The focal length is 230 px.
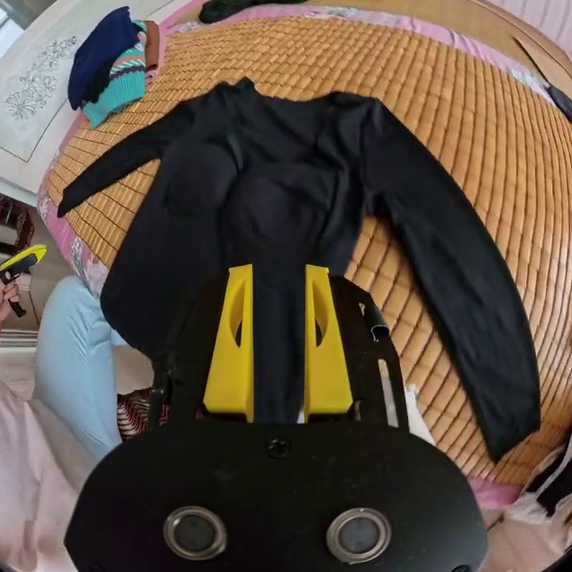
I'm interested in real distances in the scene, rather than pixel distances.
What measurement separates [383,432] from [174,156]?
17.86 inches

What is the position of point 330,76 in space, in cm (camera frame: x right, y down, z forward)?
(8.8, -38.4, 30.8)

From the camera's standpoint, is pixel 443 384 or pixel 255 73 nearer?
pixel 443 384

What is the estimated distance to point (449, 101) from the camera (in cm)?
25.5

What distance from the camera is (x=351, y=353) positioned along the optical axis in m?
0.075

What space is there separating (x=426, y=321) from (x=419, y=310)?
0.015 m

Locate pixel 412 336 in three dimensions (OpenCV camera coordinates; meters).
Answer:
(0.147, 0.061, 0.242)

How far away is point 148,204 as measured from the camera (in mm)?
332

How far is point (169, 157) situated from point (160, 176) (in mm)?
41

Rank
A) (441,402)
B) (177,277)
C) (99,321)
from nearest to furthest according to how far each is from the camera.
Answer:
(441,402) < (177,277) < (99,321)

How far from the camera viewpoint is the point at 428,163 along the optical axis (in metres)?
0.250

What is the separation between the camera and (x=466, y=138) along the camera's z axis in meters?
0.246

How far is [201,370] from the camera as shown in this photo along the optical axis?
0.224 ft

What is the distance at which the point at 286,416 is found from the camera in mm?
262

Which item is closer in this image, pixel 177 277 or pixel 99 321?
pixel 177 277

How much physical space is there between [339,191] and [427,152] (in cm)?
15.4

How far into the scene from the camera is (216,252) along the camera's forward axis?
281 millimetres

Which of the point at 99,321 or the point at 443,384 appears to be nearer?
the point at 443,384

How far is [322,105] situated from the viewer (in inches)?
11.71

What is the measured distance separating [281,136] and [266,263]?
206mm

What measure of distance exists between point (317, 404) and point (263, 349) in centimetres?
21.1

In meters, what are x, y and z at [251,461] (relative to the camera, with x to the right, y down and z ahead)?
(-0.007, 0.040, 0.044)

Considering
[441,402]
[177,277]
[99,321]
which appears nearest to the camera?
[441,402]
